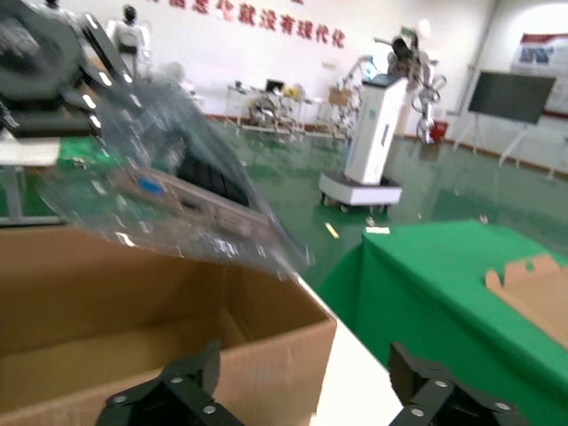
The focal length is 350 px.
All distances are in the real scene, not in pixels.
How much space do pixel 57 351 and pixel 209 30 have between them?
16.752 ft

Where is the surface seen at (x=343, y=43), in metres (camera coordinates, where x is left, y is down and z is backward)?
(-0.897, -2.706, -5.431)

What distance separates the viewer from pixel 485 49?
6103 mm

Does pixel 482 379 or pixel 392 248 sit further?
pixel 392 248

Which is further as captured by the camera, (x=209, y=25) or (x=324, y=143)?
(x=324, y=143)

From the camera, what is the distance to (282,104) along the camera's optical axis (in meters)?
5.20

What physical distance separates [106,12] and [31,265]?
200.03 inches

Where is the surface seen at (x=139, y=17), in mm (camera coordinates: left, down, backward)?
(1852, -2510, -4360)

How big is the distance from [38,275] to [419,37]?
10.305 feet

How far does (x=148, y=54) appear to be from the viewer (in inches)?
177.32

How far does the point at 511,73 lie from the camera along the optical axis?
18.801 ft

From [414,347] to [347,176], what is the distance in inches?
97.28

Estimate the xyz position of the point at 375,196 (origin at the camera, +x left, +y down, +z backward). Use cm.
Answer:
(-80.7, -16.7, -312.4)

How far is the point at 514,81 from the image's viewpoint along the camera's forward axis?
5545mm

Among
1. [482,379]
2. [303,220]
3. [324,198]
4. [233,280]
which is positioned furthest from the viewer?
[324,198]

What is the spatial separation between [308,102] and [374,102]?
8.709 feet

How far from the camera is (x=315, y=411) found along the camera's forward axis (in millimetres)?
354

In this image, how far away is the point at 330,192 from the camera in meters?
3.09

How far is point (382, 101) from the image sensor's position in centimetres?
275.8

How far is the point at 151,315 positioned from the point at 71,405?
0.28m

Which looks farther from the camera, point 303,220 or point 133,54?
point 133,54

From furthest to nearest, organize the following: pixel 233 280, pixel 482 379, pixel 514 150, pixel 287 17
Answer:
pixel 514 150
pixel 287 17
pixel 482 379
pixel 233 280

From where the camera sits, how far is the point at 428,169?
498.5 centimetres
